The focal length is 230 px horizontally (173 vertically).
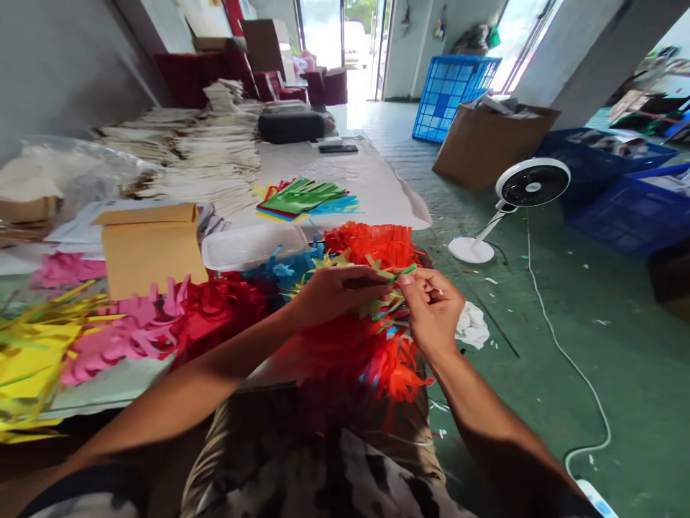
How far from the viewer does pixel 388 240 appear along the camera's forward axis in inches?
20.50

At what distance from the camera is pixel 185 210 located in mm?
449

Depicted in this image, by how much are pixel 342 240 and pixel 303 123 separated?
2.938 ft

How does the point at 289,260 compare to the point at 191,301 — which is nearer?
the point at 191,301

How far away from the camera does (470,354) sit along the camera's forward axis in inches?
42.09

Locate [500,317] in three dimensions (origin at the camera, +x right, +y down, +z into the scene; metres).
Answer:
(0.898, 0.448, 1.285)

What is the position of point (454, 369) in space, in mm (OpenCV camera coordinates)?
(126, 167, 256)

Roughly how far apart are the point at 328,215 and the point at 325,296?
40.5 cm

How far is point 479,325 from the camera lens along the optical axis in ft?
1.209

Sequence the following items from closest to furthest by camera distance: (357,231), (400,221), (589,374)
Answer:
(357,231)
(400,221)
(589,374)

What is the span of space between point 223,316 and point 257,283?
0.090 metres

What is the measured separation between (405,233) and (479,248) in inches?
51.38

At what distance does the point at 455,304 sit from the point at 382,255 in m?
0.240

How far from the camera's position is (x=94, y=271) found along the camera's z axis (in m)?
0.490

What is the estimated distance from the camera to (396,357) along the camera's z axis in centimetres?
33.1

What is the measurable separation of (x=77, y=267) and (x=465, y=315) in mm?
791

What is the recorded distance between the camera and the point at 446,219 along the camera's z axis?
6.139 ft

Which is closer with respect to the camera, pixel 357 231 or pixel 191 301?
pixel 191 301

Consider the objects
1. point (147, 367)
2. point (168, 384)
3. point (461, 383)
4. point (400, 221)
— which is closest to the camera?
point (168, 384)

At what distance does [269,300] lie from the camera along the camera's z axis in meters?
0.398

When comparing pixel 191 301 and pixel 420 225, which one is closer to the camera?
pixel 191 301

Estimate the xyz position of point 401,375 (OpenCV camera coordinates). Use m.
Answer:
(0.079, 0.216, 0.313)

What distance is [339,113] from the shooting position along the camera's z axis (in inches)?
65.65
